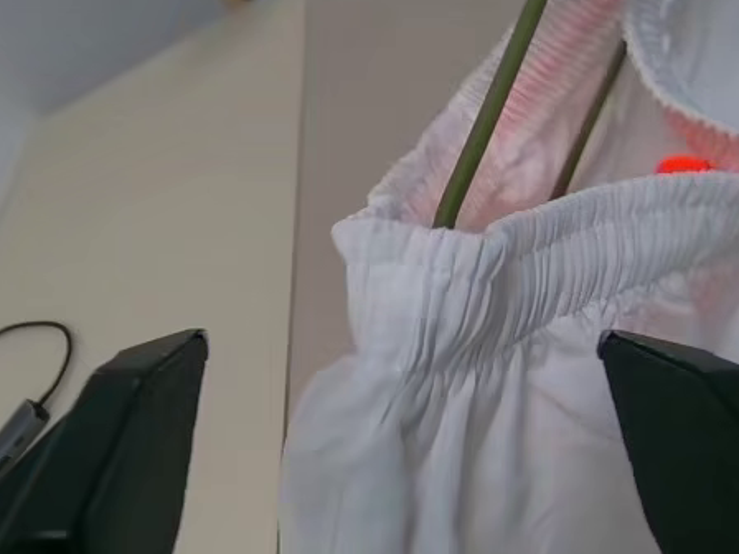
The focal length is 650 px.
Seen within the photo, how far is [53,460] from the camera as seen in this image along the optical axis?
0.207 feet

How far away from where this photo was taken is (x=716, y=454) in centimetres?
7.5

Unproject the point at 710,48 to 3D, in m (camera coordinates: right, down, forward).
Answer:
(0.195, -0.131, 0.387)

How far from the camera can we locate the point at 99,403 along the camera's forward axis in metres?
0.071

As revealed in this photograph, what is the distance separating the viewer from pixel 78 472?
62 mm

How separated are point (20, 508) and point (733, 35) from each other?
17.10 inches

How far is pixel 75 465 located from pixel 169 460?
2.0 cm

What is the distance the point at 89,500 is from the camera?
60 millimetres

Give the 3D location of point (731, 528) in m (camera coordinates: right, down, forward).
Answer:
(0.041, 0.028, 0.072)

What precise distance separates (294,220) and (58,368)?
242 millimetres

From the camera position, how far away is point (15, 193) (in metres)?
0.717

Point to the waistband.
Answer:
(541, 251)

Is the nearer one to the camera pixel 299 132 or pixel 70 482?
pixel 70 482

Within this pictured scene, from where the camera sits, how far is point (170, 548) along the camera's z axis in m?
0.081

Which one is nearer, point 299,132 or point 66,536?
point 66,536

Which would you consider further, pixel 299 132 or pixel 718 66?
pixel 299 132

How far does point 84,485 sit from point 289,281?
0.380m

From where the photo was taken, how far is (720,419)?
2.95 inches
